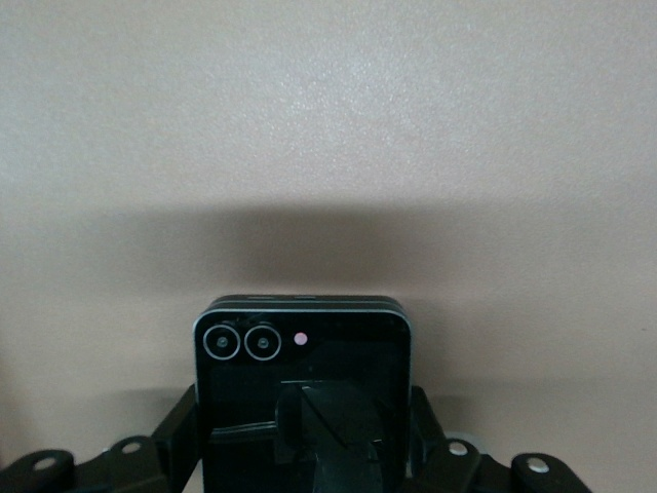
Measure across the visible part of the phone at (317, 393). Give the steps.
Physical size ≈ 7.0 cm
Opposite edges: (197, 393), (409, 393)
Size in the image = 409 - 197 = 212 px
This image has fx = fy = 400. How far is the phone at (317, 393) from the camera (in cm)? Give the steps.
Distance from the camera = focal length × physical size / size in the image = 400 × 7.0 / 212 = 13.2 cm
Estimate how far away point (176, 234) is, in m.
0.136
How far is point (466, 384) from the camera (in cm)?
14.5
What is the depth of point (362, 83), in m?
0.126
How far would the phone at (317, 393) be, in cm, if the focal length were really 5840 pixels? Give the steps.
Distance from the camera = focal length × physical size / size in the image = 5840 × 7.0 / 212 = 192.8 cm
